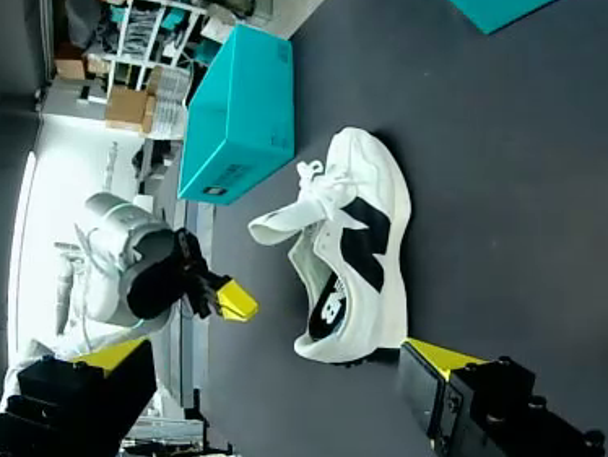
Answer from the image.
camera depth of the sneaker at 356,246 (m): 0.361
d(pixel 51,215, pixel 338,231) (m): 4.984
3D distance between pixel 2,358 and the sneaker at 356,246 (m): 5.256
pixel 338,231 z distance from camera (m): 0.364
pixel 556,173-pixel 51,215 closer to camera: pixel 556,173
Distance (pixel 54,233, pixel 527,49) (m): 5.140
